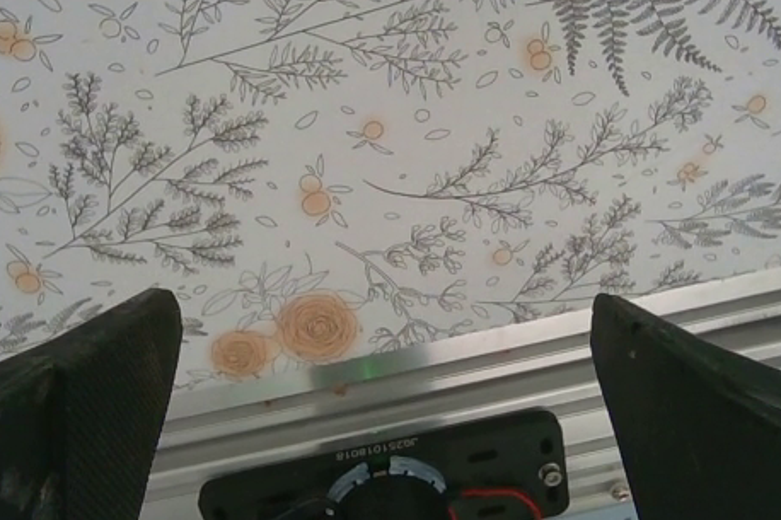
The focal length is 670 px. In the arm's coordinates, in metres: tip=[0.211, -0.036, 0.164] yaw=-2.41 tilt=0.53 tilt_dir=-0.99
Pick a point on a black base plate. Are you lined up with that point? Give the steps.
Black base plate: at (498, 450)
Where the gripper would land: (355, 143)
Error right in the image ≈ 0.073 m
Error up in the image ≈ -0.169 m
Image right, in the arm's axes = (cos(yaw), sin(yaw)) = (cos(-2.41), sin(-2.41)) = (-0.744, -0.668)
Image up, in the arm's axes = (-sin(yaw), cos(yaw)) = (0.668, -0.744)
Move = error right × image right + error up × image up = 0.073 × (-0.744, -0.668) + (-0.169) × (0.668, -0.744) = (-0.167, 0.077) m
Target = tip + move = (0.211, -0.036) + (-0.167, 0.077) = (0.044, 0.041) m
Length of the move = √((-0.167)² + 0.077²) = 0.184 m
Lined up (within 0.02 m)? 0.184 ≥ 0.02, so no
